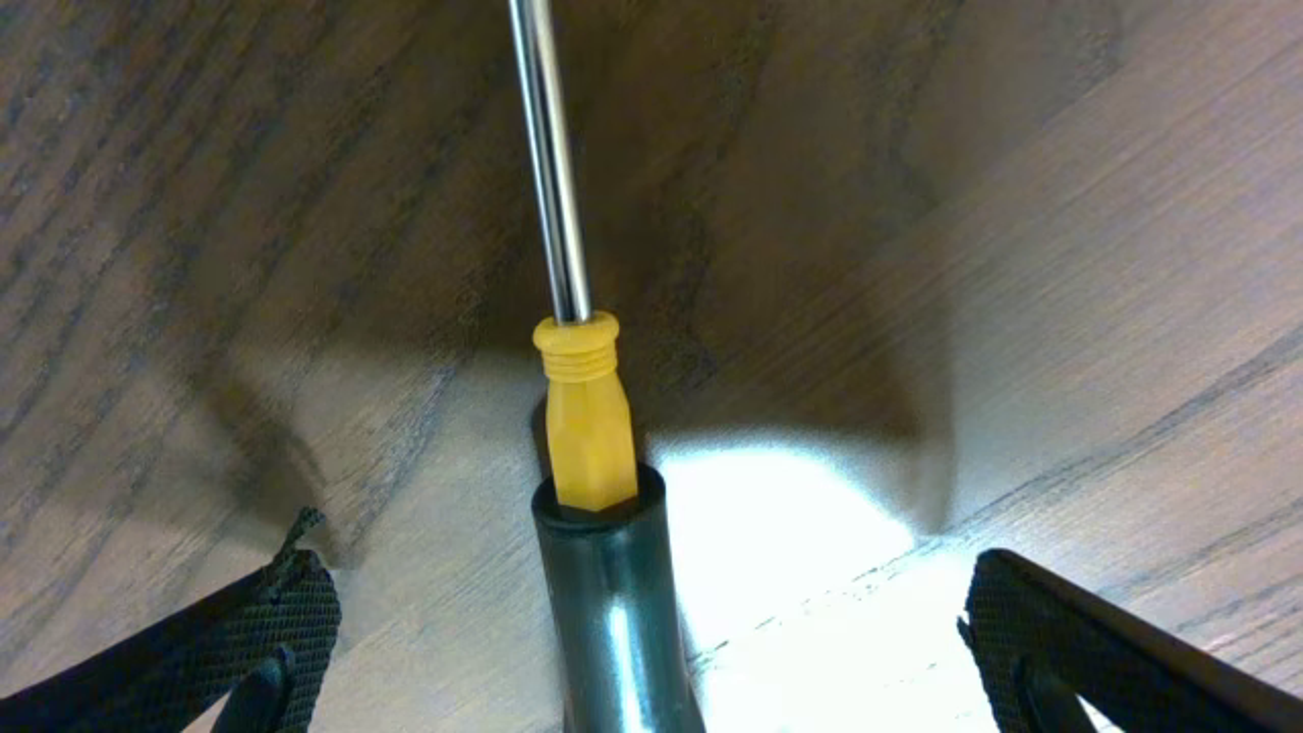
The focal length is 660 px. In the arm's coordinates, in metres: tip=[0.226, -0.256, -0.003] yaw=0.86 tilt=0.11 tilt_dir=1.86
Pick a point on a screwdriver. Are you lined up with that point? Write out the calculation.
Screwdriver: pixel (599, 499)
Spot straight below the gripper: (644, 606)
Gap right in the image ≈ -0.006 m
Gap up in the image ≈ 0.020 m
Image right, in the arm's axes = (cos(yaw), sin(yaw)) = (cos(0.86), sin(0.86)) = (0.652, 0.758)
Image up, in the arm's axes = (-sin(yaw), cos(yaw)) = (-0.758, 0.652)
Move = gap right × image right + gap up × image up = -0.006 × (0.652, 0.758) + 0.020 × (-0.758, 0.652) = (-0.019, 0.008) m
Target = tip + move = (0.226, -0.256) + (-0.019, 0.008) = (0.207, -0.248) m
Length of the move = √((-0.019)² + 0.008²) = 0.021 m
Lined up (within 0.02 m)? 0.021 ≥ 0.02, so no
